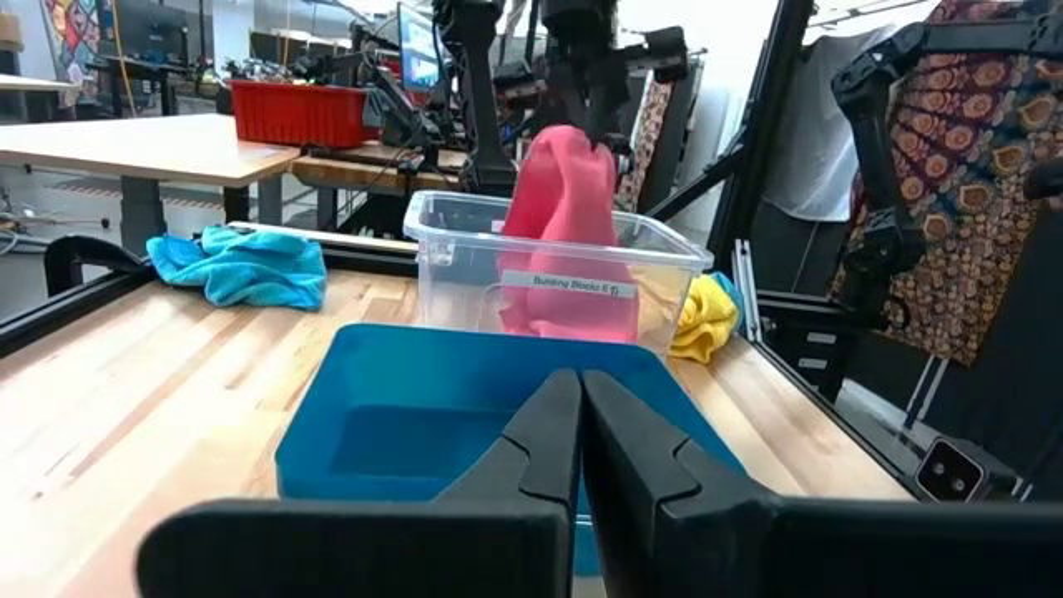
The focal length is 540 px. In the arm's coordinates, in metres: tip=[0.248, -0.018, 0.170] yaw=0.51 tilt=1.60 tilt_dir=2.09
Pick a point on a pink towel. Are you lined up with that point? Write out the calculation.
Pink towel: at (573, 301)
Spot straight below the gripper: below the image
Offset right in the image ≈ 0.030 m
Offset up in the image ≈ 0.327 m
Image right, in the arm's axes = (cos(yaw), sin(yaw)) = (cos(0.51), sin(0.51)) = (0.873, 0.488)
Image up, in the arm's axes = (-sin(yaw), cos(yaw)) = (-0.488, 0.873)
Move = offset right × image right + offset up × image up = 0.030 × (0.873, 0.488) + 0.327 × (-0.488, 0.873) = (-0.133, 0.300) m
New position = tip + move = (0.248, -0.018) + (-0.133, 0.300) = (0.115, 0.282) m
Length of the move = √((-0.133)² + 0.300²) = 0.328 m
Lined up (within 0.02 m)? 0.328 ≥ 0.02, so no
